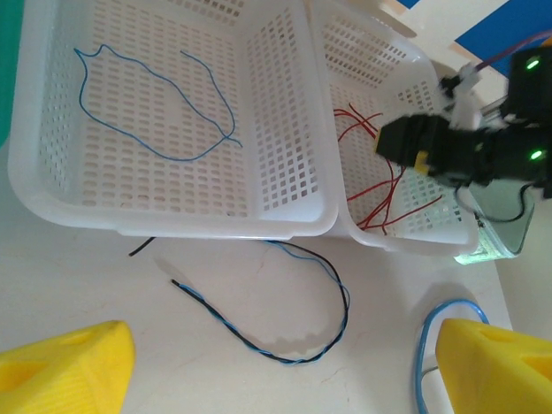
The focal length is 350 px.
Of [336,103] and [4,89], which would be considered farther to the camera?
[336,103]

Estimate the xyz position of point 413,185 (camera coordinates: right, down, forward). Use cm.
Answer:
(22.0, -3.5, 55.4)

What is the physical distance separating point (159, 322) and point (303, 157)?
21.8cm

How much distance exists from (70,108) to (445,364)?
1.146ft

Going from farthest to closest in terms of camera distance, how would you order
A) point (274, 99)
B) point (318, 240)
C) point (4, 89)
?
1. point (318, 240)
2. point (274, 99)
3. point (4, 89)

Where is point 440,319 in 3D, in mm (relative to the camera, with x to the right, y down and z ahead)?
(257, 176, 538)

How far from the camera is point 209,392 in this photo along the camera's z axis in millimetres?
324

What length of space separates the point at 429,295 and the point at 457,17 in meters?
0.458

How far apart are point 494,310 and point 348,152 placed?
0.417 meters

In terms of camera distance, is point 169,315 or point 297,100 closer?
point 169,315

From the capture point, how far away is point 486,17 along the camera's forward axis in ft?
1.869

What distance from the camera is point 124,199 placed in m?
0.333

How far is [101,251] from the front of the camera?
1.024 ft

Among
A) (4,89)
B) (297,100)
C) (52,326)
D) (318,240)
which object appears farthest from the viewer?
(318,240)

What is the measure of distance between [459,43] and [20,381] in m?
0.748

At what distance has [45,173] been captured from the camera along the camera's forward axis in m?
0.233

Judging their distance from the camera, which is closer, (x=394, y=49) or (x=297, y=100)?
(x=297, y=100)

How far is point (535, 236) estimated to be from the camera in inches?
27.84

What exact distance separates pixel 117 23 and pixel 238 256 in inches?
11.58

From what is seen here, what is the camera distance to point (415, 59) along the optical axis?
56.7 cm

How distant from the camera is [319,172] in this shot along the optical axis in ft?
1.180

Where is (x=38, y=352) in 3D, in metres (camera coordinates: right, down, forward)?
(-0.052, 0.032, 0.075)

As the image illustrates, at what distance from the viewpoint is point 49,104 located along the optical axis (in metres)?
0.253
